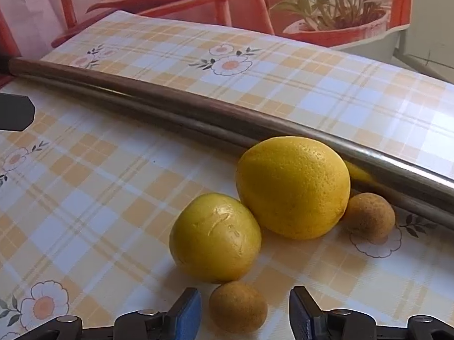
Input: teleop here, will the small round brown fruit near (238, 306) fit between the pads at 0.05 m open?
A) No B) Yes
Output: B
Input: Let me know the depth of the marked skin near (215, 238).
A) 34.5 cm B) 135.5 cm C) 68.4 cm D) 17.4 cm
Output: D
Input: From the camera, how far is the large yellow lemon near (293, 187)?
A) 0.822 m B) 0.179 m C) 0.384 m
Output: B
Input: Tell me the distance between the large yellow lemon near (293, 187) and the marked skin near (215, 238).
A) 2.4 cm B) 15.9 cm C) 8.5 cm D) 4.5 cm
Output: D
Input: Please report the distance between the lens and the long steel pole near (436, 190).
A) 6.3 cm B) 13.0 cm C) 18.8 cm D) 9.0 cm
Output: C
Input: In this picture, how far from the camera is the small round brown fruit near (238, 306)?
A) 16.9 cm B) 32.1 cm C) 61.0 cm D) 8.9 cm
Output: A
